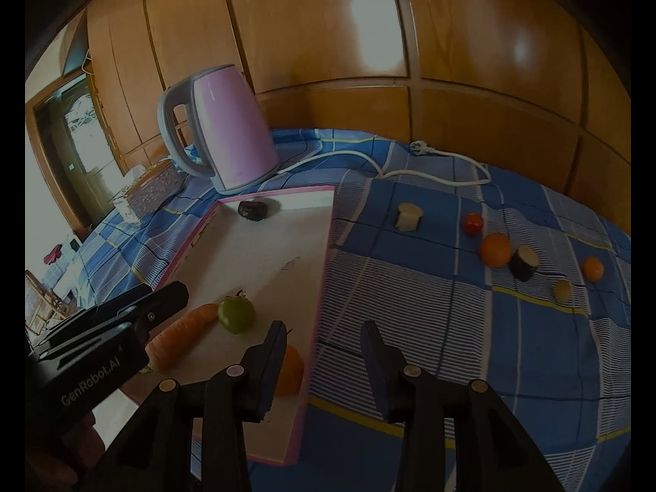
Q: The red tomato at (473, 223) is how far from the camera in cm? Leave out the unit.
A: 23.3
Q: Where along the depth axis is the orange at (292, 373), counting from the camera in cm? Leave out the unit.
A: 14.0
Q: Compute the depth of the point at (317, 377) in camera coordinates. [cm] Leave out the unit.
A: 16.1
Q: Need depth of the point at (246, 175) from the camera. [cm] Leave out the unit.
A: 37.2
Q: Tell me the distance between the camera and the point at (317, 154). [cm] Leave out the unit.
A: 45.2
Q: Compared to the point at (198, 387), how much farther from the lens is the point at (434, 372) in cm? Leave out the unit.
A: 8.1
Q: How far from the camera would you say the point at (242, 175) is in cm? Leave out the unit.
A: 37.0
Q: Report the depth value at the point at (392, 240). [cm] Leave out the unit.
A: 25.5
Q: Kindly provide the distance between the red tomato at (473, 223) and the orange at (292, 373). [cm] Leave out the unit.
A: 25.0
